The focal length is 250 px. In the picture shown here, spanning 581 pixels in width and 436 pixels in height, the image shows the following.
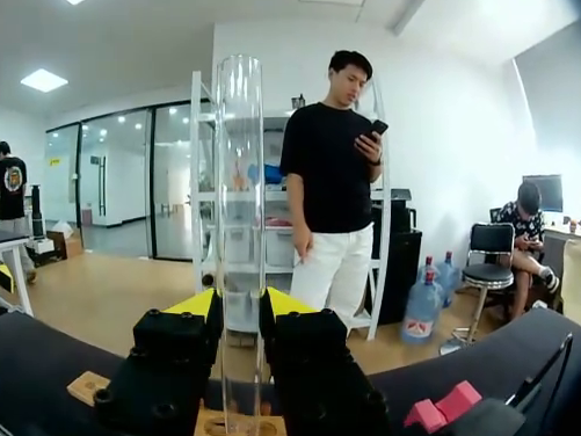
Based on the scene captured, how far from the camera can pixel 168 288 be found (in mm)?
2233

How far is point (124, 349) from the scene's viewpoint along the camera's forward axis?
3.832 feet

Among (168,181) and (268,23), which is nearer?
(268,23)

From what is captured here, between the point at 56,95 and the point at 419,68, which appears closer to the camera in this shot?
the point at 419,68

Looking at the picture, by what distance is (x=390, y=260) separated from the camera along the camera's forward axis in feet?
5.221

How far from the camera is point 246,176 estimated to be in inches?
3.88

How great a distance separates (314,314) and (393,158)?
6.622 feet

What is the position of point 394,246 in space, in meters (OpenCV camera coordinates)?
(0.726, 0.201, 1.582)

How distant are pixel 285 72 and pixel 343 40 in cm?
64.8

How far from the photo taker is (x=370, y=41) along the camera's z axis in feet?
5.578

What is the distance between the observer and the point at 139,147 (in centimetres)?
305.5

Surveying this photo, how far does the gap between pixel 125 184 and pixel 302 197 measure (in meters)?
3.398

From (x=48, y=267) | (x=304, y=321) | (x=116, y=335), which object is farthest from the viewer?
(x=48, y=267)

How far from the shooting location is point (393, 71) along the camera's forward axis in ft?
5.732

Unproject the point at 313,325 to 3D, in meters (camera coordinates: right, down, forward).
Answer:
(0.009, 0.037, 0.079)

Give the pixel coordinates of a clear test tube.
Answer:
[238, 162]

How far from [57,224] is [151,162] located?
1954mm

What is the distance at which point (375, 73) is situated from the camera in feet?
4.243
